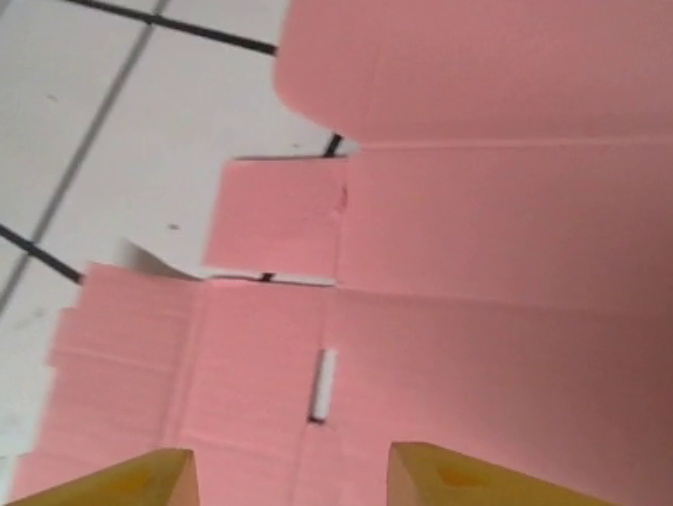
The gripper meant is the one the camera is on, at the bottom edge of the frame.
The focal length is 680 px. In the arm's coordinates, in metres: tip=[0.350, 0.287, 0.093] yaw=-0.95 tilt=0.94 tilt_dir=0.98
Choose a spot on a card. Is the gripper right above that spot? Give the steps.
Card: pixel (553, 154)
Going straight down, the gripper lands at: (445, 494)
Offset right in the picture: about 0.038 m
Offset up in the picture: about 0.081 m
Picture right, in the arm's axes = (cos(yaw), sin(yaw)) = (cos(-0.95), sin(-0.95)) = (0.582, -0.813)
Picture up, in the arm's axes = (-sin(yaw), cos(yaw)) = (0.813, 0.582)
Move = offset right * picture right + offset up * picture up = 0.038 * (0.582, -0.813) + 0.081 * (0.813, 0.582) = (0.088, 0.016) m
Target = tip + move = (0.350, 0.287) + (0.088, 0.016) = (0.438, 0.303) m
Distance to move = sqrt(0.088^2 + 0.016^2) = 0.089 m
Lined up (within 0.02 m)? 0.089 >= 0.02, so no
